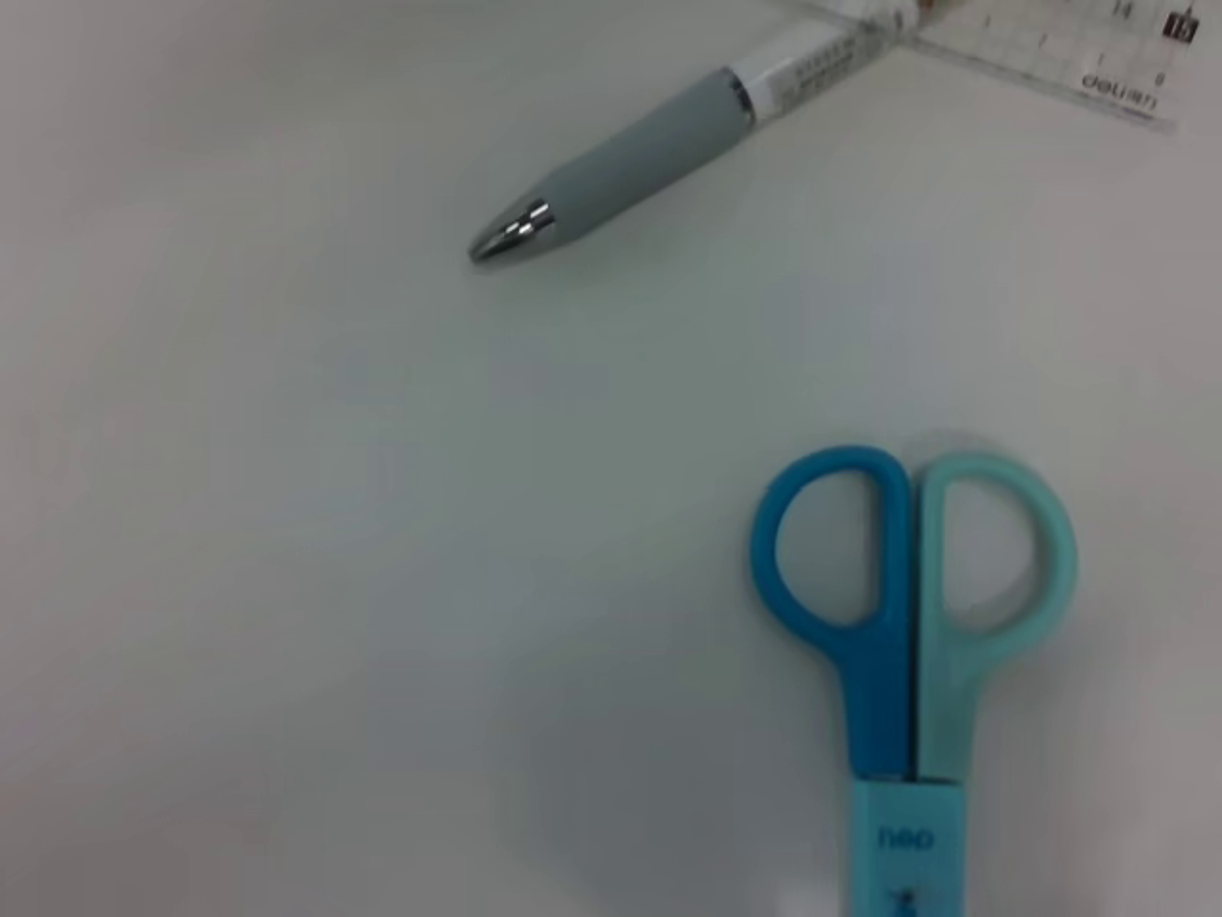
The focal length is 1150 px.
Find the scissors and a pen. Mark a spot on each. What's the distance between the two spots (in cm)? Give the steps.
Scissors: at (913, 669), depth ~ 19.2 cm
Pen: at (749, 94), depth ~ 20.1 cm
Offset across the image ~ 10.1 cm
Depth offset = 20.1 - 19.2 = 0.9 cm
Distance = sqrt(offset across the image**2 + depth offset**2) = sqrt(10.1**2 + 0.9**2) = 10.1 cm
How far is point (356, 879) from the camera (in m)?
0.194
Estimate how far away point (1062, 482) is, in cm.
19.6
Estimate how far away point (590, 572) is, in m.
0.199
